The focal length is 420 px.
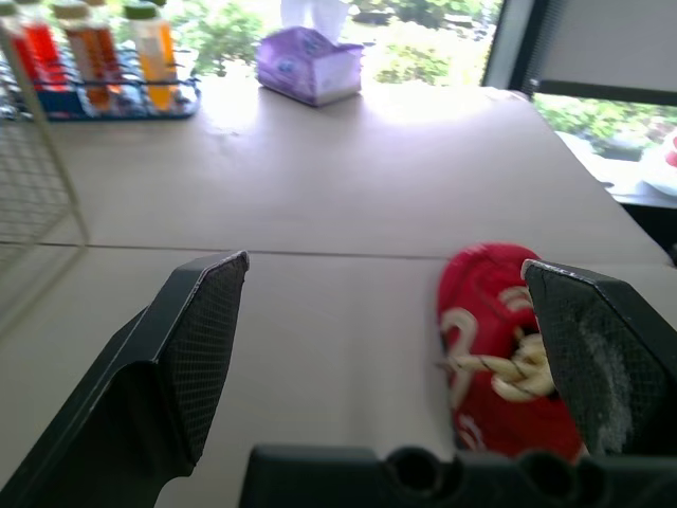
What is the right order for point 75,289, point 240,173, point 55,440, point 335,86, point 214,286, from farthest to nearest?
1. point 335,86
2. point 240,173
3. point 75,289
4. point 214,286
5. point 55,440

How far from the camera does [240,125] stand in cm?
51.7

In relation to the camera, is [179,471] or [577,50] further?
[577,50]

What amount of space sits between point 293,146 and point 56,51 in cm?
29.1

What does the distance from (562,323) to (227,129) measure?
485 millimetres

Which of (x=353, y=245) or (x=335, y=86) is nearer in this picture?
(x=353, y=245)

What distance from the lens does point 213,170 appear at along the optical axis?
42.2cm

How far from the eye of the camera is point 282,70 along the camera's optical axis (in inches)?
22.86

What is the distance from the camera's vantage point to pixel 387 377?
240 mm

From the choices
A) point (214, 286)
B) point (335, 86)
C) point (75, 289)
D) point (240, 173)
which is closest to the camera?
point (214, 286)

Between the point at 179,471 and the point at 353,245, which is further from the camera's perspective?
the point at 353,245

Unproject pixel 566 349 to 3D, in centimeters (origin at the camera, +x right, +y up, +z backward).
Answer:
(4.6, -1.9, -8.2)

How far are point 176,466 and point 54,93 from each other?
0.570 metres

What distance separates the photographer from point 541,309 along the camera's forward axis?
9.3cm

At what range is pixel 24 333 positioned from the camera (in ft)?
0.831

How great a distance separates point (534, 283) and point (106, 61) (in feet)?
1.830

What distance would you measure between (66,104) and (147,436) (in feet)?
1.869

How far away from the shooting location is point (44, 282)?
28.9 centimetres

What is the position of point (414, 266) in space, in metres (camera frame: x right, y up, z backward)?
(0.059, -0.009, -0.319)

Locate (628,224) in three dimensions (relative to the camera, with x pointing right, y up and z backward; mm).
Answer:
(272, 27, -383)

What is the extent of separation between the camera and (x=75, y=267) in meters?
0.301

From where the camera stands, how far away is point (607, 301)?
72 millimetres
